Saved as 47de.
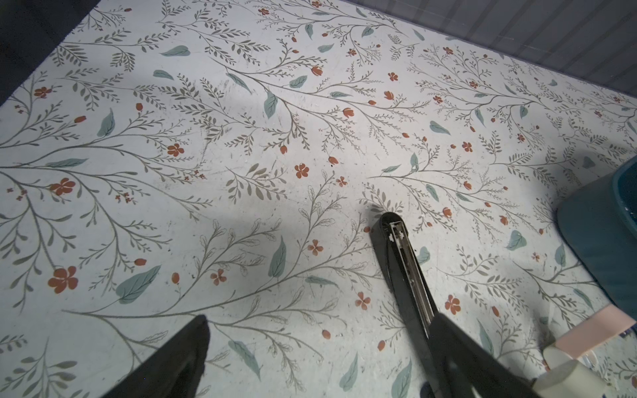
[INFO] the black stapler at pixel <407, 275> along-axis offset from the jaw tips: 0.083 m
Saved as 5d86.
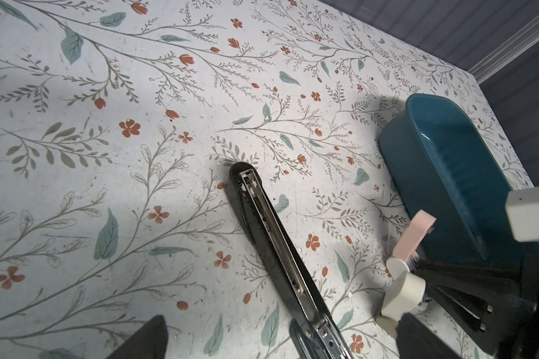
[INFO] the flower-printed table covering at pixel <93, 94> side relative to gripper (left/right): left
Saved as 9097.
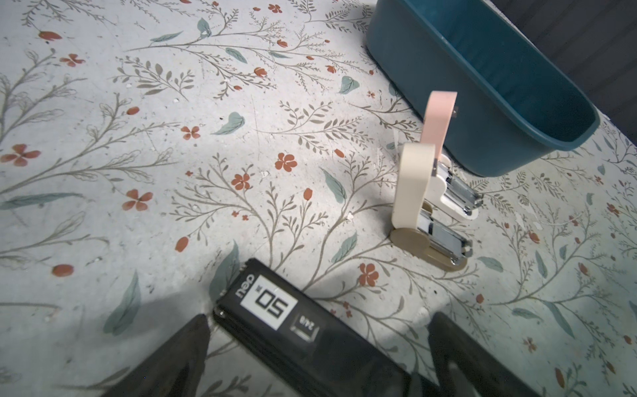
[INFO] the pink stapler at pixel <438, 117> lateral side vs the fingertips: right
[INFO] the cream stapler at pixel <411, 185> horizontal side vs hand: right
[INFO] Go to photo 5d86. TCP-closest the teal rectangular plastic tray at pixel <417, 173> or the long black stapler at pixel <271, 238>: the long black stapler
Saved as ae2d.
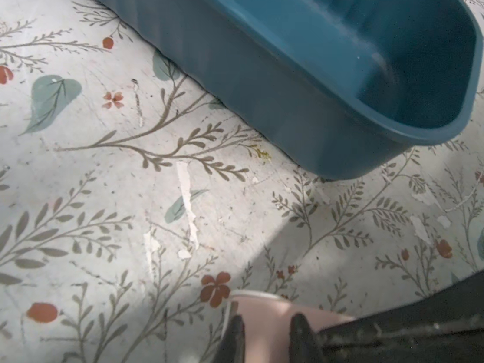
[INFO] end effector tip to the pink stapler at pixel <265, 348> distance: 0.006 m
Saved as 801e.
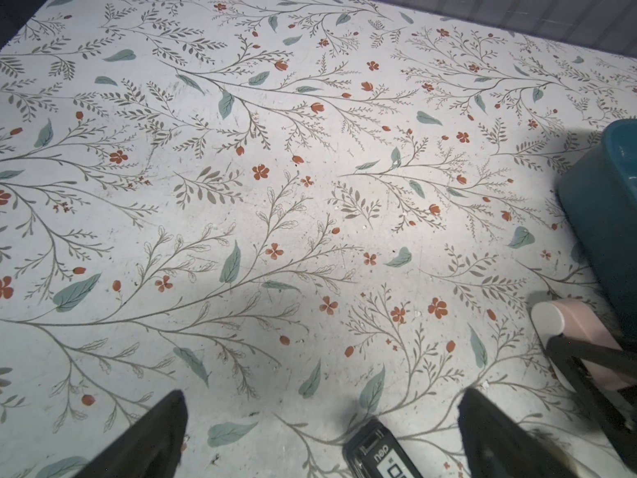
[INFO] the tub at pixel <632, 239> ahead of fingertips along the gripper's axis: 0.143 m
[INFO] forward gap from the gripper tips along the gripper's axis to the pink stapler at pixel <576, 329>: 0.098 m
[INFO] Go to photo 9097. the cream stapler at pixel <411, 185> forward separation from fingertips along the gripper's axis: 0.047 m
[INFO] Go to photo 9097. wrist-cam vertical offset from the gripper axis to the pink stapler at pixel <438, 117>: up by 0.067 m
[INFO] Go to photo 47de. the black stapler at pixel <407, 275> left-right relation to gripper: right
